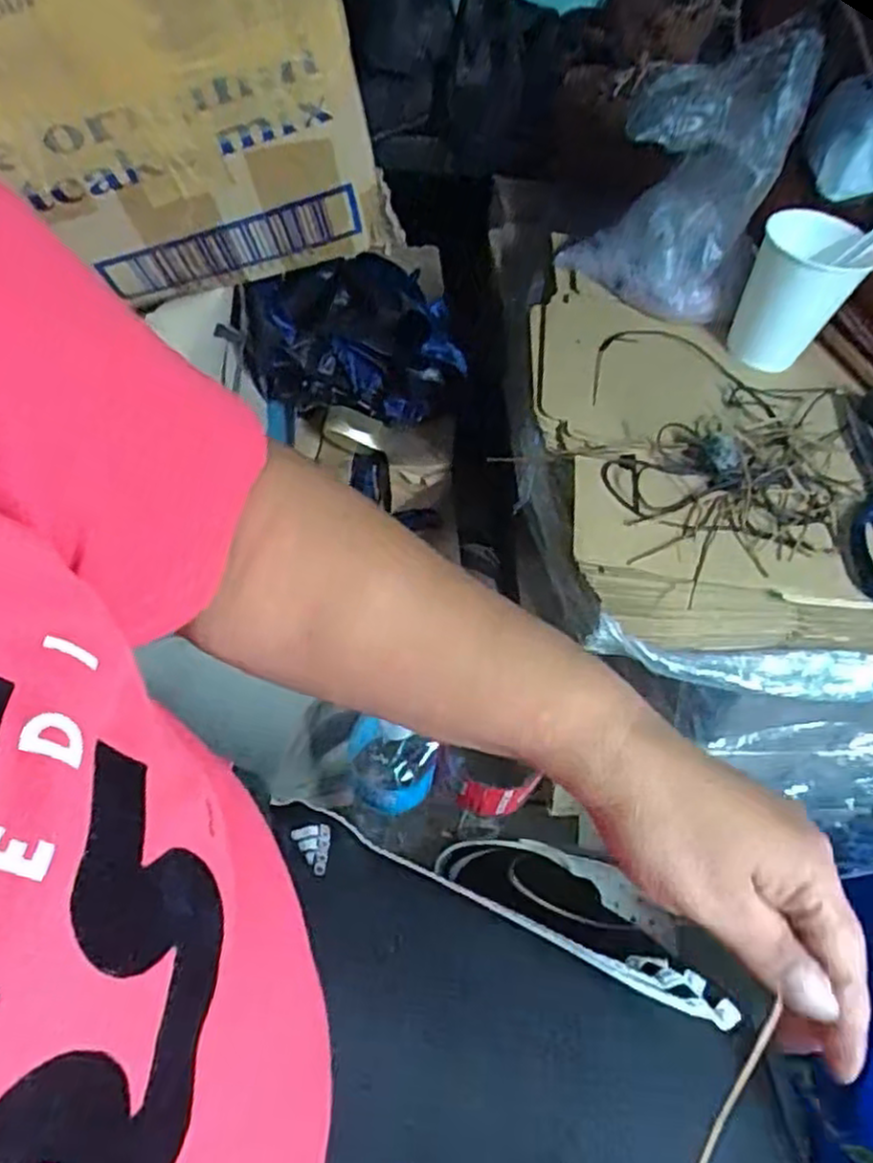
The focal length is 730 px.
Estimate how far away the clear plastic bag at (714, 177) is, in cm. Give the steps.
Endpoints: (794, 21), (653, 317)
Actual size ≈ 23.1 cm
Apparent size = √((794 - 653)² + (317 - 21)²) = 328 px
Depth = focal length · actual size / apparent size = 730 · 23.1 / 328 = 51.4 cm
